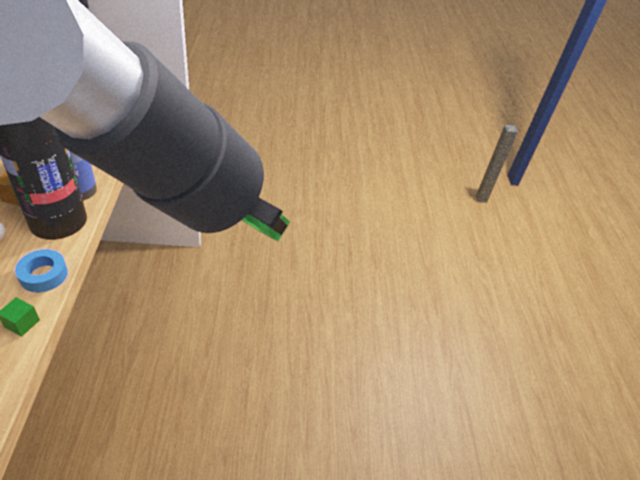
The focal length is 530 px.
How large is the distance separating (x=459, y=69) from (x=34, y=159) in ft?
7.96

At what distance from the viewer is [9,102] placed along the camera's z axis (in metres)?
0.22

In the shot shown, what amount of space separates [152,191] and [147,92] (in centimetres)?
6.8

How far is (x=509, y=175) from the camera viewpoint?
2055 millimetres

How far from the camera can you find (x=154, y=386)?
1.31 meters

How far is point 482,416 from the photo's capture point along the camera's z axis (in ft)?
4.41

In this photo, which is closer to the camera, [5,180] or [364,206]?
[5,180]

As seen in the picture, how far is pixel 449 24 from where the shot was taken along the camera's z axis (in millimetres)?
3066

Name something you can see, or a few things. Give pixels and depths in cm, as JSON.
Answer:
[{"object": "cube", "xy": [19, 316], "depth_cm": 59.8}]

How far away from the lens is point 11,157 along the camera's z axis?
62.1 centimetres

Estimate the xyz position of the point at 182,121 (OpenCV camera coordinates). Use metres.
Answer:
(-0.077, -0.066, 0.297)

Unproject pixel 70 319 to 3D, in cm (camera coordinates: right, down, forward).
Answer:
(-66.7, 21.3, 141.9)

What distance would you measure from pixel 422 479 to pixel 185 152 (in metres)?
1.14

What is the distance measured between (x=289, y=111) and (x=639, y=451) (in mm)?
1689

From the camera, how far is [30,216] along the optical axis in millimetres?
691

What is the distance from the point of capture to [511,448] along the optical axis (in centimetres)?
129.3

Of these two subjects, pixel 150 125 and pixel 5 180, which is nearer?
pixel 150 125

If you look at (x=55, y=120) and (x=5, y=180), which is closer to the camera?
(x=55, y=120)
